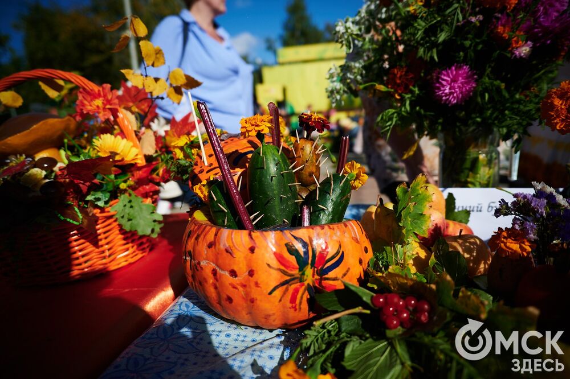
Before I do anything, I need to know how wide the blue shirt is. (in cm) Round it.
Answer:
45
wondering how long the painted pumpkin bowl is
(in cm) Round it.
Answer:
23
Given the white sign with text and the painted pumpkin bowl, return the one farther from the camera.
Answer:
white sign with text
